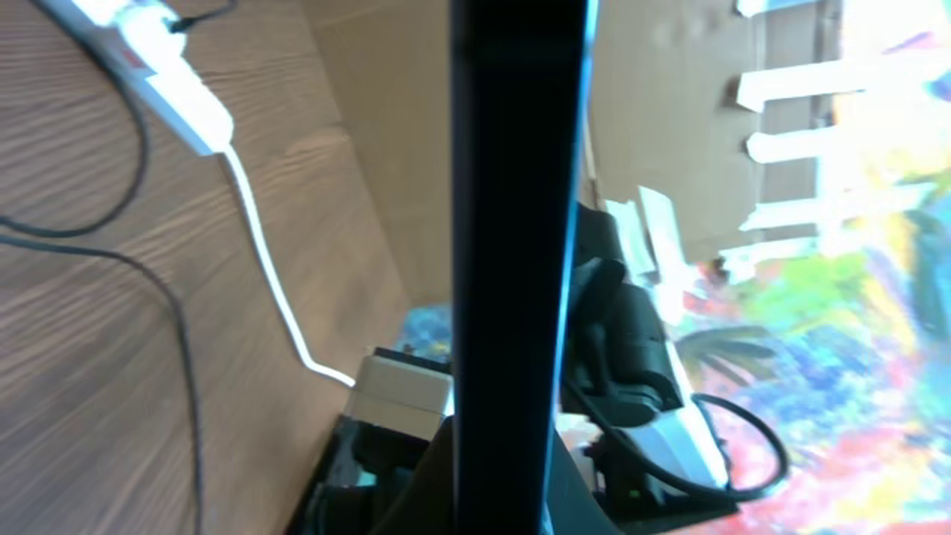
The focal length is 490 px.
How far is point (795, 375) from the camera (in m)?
1.076
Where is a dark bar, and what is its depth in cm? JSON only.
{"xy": [520, 39], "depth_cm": 4.0}
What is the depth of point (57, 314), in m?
0.358
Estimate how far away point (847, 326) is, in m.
1.021
